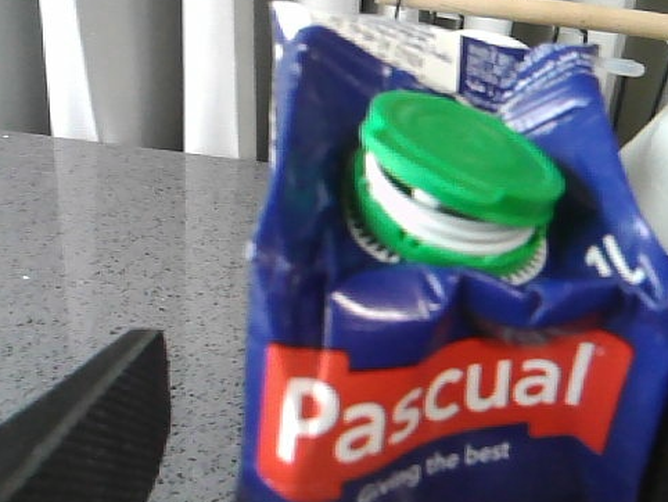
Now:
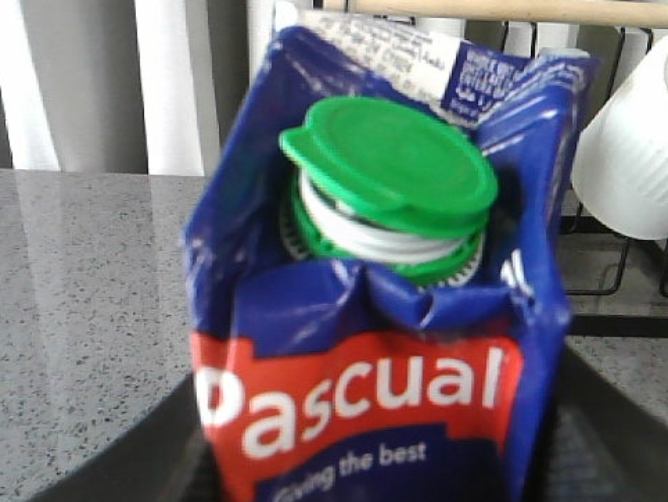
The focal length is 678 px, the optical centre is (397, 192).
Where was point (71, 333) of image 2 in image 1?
[105, 303]
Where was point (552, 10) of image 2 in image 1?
[605, 18]
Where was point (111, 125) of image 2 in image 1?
[151, 101]
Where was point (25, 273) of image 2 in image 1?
[62, 240]
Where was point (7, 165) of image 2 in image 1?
[46, 132]
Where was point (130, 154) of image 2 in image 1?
[168, 131]
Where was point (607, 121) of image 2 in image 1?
[655, 136]
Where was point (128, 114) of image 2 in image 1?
[168, 91]
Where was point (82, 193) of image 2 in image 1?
[119, 166]
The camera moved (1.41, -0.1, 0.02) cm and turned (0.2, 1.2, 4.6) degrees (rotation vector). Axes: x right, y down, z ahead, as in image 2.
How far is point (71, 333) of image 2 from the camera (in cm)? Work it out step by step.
In image 1: (105, 303)
Lens distortion: small
Corrected for the turn = (105, 303) rotated by (-0.2, -1.2, -4.6) degrees = (98, 330)
Shift in x = 98 - 71 = 27 px
Pixels from centre = 98 - 397 = -299 px
Depth = (focal length * move right - pixels from centre * move ahead) / shift = (678 * 1.41 - (-299) * 0.02) / 27 = (955.98 - (-5.98)) / 27 = 961.96 / 27 = 35.6 cm
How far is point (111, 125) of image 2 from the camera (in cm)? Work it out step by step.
In image 1: (151, 101)
Lens distortion: small
Corrected for the turn = (151, 101) rotated by (-0.2, -1.2, -4.6) degrees = (128, 123)
Shift in x = 128 - 111 = 17 px
Pixels from centre = 128 - 397 = -269 px
Depth = (focal length * move right - pixels from centre * move ahead) / shift = (678 * 1.41 - (-269) * 0.02) / 17 = (955.98 - (-5.38)) / 17 = 961.36 / 17 = 56.6 cm
